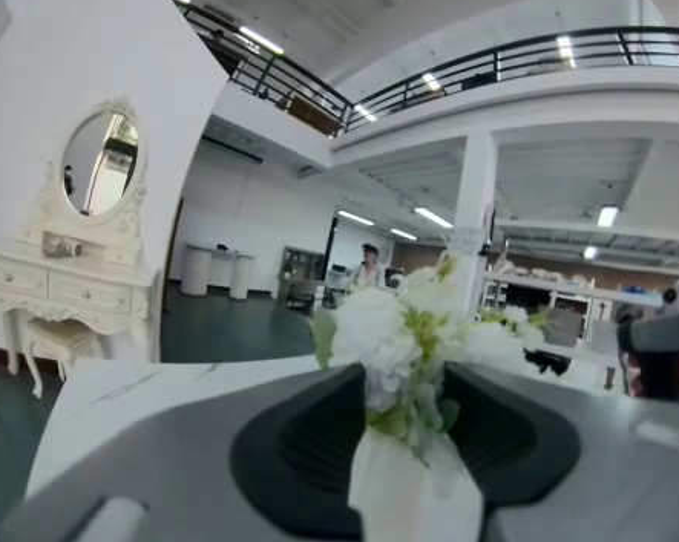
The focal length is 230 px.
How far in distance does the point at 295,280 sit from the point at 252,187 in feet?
6.198

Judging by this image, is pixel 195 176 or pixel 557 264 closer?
pixel 195 176

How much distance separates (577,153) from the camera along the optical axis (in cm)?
144.8

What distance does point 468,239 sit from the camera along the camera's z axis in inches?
62.68

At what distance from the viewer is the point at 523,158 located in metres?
1.992

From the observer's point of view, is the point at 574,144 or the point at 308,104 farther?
the point at 308,104

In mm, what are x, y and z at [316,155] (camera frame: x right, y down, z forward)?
(-403, -1738, 3338)

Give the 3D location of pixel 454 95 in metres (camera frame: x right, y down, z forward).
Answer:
(1.055, -1.768, 1.742)

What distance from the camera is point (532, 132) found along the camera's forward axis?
125.1cm

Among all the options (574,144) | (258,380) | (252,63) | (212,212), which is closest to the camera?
(258,380)

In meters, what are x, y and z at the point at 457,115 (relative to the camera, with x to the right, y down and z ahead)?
(1.087, -1.547, 1.782)

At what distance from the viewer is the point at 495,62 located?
1.549 m

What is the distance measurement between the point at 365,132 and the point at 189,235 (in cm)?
307.1

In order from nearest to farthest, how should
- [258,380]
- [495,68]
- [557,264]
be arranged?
1. [258,380]
2. [495,68]
3. [557,264]

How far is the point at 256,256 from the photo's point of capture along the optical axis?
4262 millimetres

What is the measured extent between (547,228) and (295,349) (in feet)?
9.320

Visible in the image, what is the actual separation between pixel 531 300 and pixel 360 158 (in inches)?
230.67

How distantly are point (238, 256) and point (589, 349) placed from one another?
175.34 inches

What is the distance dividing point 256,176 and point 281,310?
236.6 cm

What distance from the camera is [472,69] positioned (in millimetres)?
2210

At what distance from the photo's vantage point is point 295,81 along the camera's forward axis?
11.247 ft

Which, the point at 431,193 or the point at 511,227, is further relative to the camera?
the point at 431,193

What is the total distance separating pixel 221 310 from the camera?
3287 mm
